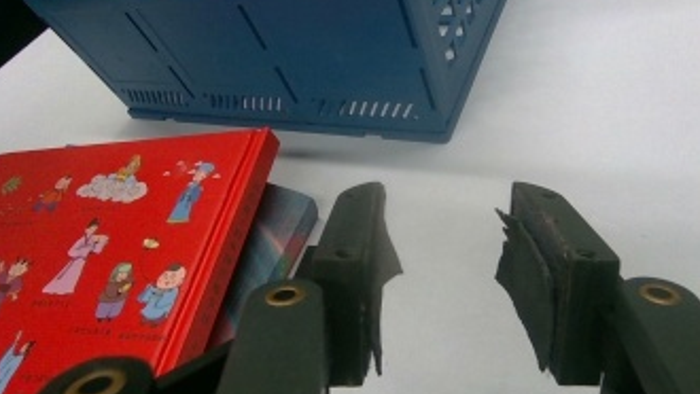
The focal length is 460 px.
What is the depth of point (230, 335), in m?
0.179
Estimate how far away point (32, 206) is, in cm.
22.0
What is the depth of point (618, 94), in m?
0.228
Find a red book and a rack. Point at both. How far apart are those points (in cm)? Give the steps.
Red book: pixel (85, 242), depth ≈ 19.5 cm
Rack: pixel (306, 30), depth ≈ 20.9 cm
Gap across the image ≈ 13.2 cm
Depth gap = 20.9 - 19.5 = 1.4 cm
Total distance = √(gap across the image² + depth gap²) = √(13.2² + 1.4²) = 13.3 cm
